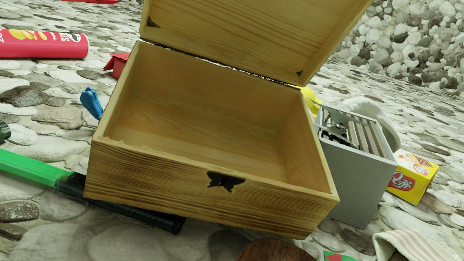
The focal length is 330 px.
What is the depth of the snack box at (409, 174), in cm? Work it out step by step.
Opposite edges: (393, 153), (435, 174)
Real size across the view ≈ 9.4 cm
Size in the image = √((435 − 393)² + (174 − 153)²) = 47 px
Distance = focal length × real size / size in the image = 330 × 9.4 / 47 = 66.0 cm
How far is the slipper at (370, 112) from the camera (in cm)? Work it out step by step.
Opposite edges: (341, 101), (400, 148)
Real size across the view ≈ 17.2 cm
Size in the image = √((400 − 341)² + (148 − 101)²) = 75 px
Distance = focal length × real size / size in the image = 330 × 17.2 / 75 = 75.7 cm
